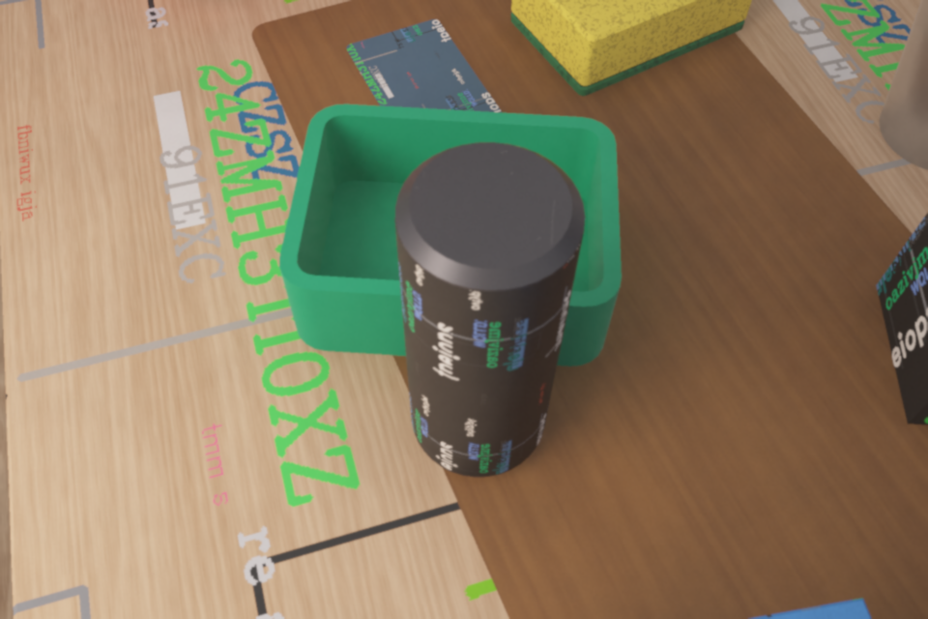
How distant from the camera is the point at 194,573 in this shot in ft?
1.06

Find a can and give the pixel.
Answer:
(484,299)

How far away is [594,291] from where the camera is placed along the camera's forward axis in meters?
0.34

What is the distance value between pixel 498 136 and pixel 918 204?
0.20 meters

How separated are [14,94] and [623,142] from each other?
1.016ft

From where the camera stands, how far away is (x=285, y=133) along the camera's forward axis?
442mm

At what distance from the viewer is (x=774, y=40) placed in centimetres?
48.5

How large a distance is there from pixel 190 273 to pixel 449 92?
16.1 cm

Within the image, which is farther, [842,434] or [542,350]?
[842,434]

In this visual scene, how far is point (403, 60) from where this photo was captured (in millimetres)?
471

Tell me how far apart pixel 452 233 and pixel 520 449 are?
4.63 inches

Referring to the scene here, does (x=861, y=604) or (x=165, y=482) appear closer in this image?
(x=861, y=604)

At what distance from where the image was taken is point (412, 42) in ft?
1.57

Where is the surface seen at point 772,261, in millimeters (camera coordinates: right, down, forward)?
(139, -22, 402)

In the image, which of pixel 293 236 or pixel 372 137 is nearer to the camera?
pixel 293 236

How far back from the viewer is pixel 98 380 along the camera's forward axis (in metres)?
0.36

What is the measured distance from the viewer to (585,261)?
0.40 metres

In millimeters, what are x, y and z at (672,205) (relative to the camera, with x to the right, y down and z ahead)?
(98, -49, 420)
